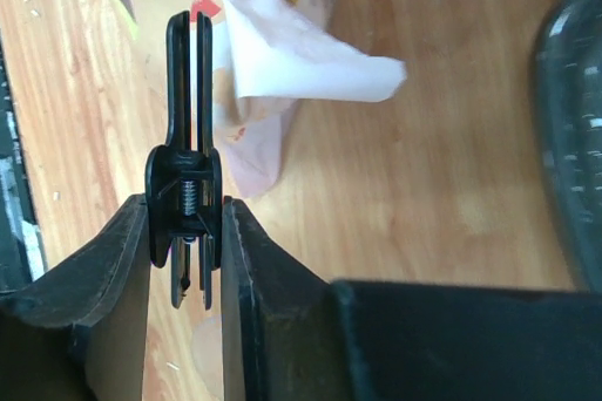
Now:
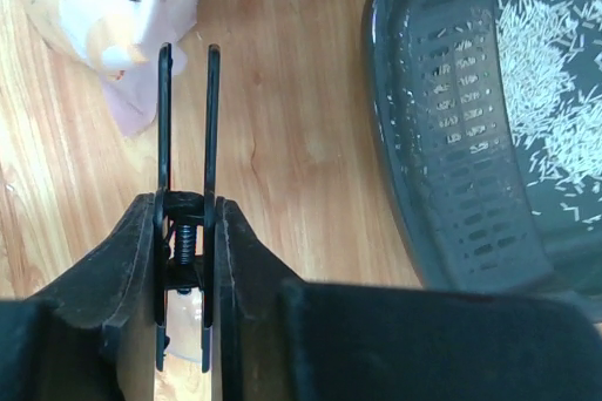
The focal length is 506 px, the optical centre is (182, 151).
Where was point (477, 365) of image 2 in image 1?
on the gripper
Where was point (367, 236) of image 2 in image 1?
hidden
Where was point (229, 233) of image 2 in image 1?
on the gripper
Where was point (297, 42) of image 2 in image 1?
[446, 91]
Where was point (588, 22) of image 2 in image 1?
out of view
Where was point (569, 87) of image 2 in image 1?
out of view
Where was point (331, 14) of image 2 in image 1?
[490, 56]
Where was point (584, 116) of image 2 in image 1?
out of view
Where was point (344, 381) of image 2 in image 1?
on the gripper
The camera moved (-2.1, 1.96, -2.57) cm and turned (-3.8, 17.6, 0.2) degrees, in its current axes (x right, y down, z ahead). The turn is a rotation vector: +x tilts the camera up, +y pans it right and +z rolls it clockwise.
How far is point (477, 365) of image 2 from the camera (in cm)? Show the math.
Same point in image 1: it moves with the camera, so can't triangulate
Depth ≈ 3.1 cm
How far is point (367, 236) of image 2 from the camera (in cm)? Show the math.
Same point in image 1: hidden, so can't triangulate
Depth ≈ 37.4 cm
